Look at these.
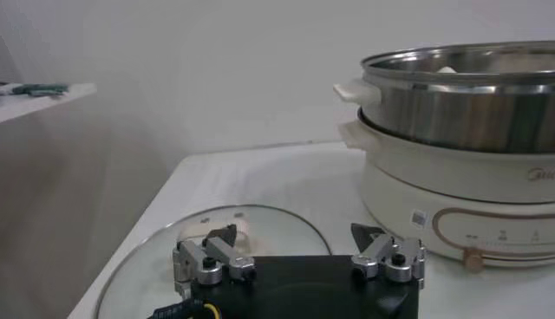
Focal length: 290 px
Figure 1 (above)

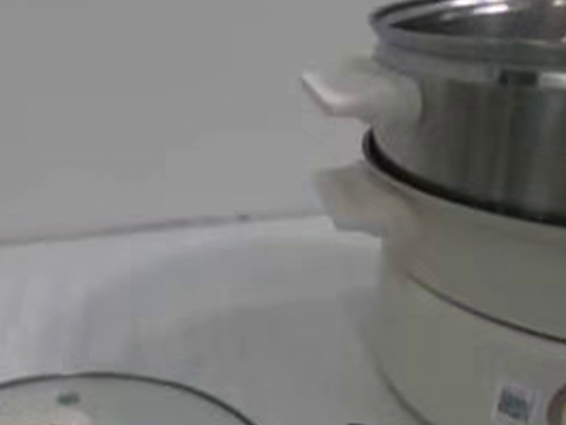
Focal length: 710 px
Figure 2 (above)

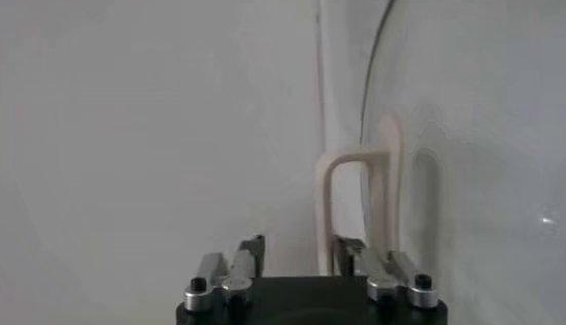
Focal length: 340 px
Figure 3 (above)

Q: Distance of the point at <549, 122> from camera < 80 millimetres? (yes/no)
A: no
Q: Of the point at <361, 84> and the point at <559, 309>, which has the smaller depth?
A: the point at <559, 309>
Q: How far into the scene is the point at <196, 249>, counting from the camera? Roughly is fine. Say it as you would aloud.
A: six hundred fifty-one millimetres
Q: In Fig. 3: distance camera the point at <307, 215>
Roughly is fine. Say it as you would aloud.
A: six hundred forty-seven millimetres
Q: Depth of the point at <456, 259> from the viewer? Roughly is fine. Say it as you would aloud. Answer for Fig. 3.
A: one hundred ninety-nine millimetres
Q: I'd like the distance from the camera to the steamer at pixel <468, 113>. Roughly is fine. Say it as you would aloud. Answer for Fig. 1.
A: two hundred sixty-two millimetres
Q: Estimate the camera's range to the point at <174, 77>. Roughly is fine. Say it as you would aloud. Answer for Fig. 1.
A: six hundred fifty-nine millimetres
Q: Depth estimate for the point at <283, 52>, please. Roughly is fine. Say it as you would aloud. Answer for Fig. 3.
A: five hundred seventy millimetres
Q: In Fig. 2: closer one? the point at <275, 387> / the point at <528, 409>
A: the point at <528, 409>
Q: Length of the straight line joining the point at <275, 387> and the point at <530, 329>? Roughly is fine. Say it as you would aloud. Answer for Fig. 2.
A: one hundred seventy-nine millimetres
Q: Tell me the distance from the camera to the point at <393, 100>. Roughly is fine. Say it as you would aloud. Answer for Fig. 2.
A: three hundred fifty-five millimetres
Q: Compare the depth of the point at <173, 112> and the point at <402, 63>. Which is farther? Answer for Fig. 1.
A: the point at <173, 112>
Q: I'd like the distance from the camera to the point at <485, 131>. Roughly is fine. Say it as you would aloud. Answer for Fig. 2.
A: three hundred twenty-four millimetres
